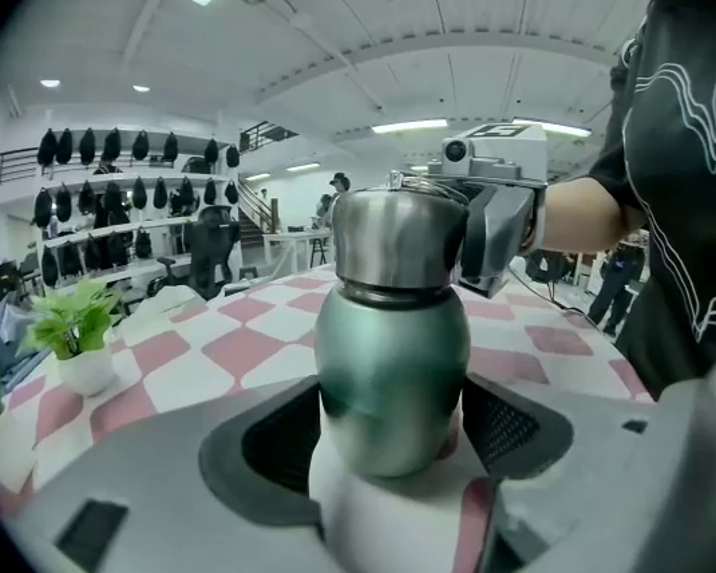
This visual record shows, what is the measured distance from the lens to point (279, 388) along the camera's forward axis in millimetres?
75

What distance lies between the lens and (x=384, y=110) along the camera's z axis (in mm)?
2526

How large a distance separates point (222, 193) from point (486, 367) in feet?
8.79

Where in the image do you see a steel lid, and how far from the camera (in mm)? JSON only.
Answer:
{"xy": [400, 238], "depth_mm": 64}

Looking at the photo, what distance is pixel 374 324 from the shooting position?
6.4cm

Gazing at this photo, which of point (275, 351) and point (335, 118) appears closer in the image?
point (275, 351)

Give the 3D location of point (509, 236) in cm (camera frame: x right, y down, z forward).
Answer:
(6.1, -2.0, 6.7)

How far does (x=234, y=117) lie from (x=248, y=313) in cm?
327.6

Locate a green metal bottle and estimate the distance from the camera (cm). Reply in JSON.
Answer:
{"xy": [391, 368], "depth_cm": 6.3}

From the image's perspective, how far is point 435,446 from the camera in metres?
0.07

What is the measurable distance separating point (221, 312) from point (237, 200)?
2.36 meters

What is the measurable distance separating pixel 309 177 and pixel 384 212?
5.68 meters

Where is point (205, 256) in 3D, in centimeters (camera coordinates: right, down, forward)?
(-122.9, -22.7, 145.3)

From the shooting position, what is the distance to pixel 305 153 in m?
4.49

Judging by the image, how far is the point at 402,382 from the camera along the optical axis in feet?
0.21

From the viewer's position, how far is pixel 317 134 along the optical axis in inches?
136.97

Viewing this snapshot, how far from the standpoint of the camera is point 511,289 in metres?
0.35

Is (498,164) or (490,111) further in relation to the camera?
(490,111)

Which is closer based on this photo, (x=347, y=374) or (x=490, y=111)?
(x=347, y=374)
